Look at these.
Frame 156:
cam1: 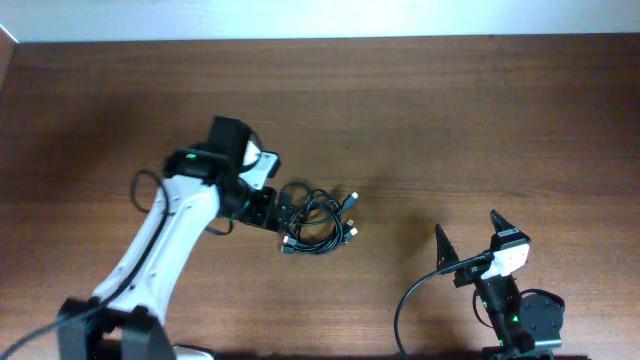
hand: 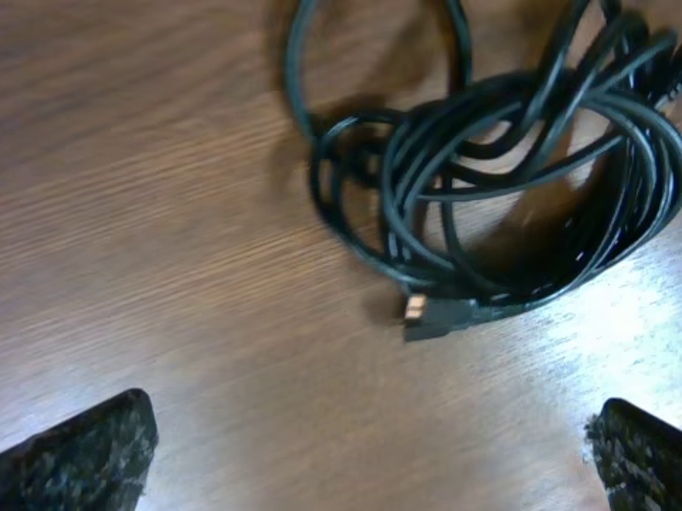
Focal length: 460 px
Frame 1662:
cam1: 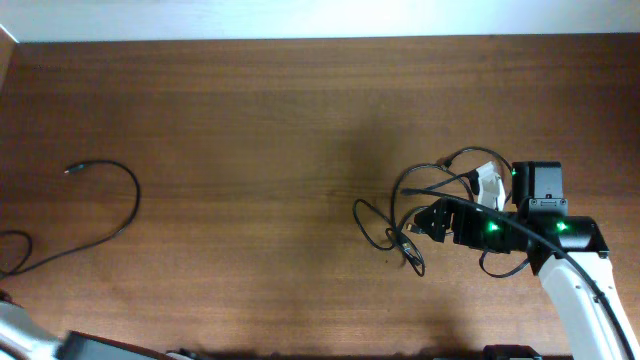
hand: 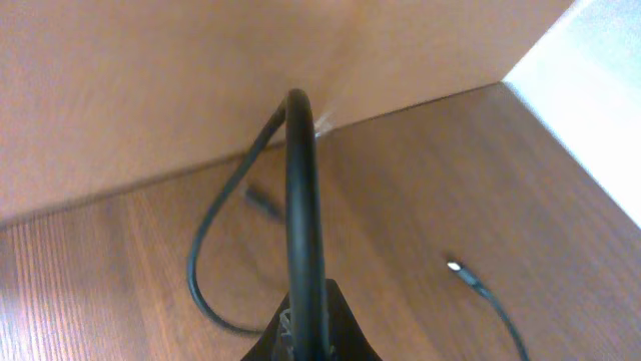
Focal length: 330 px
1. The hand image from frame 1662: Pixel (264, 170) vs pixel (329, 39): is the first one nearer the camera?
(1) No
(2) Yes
1
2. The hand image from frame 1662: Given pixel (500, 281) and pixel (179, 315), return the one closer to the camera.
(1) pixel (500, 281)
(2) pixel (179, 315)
2
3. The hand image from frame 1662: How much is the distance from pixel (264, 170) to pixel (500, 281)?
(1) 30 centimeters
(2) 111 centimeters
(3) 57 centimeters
1
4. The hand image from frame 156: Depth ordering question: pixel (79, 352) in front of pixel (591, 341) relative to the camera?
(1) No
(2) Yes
2
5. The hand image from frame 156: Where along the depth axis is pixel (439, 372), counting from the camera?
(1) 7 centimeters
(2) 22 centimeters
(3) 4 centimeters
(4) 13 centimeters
2
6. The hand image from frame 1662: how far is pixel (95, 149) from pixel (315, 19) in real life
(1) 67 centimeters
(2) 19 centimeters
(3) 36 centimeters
2
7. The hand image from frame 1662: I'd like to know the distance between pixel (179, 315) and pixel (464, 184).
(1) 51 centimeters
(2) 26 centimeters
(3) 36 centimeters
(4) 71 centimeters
3
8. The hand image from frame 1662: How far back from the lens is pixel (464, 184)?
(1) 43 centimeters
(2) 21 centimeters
1
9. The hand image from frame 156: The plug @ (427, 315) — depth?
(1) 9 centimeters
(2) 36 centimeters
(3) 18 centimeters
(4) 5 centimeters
3
